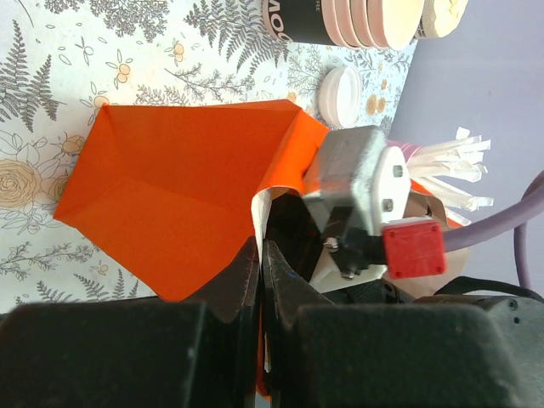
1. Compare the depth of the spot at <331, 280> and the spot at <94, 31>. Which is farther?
spot at <94, 31>
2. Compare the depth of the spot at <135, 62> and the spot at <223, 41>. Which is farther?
spot at <223, 41>
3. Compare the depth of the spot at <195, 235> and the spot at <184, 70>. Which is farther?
spot at <184, 70>
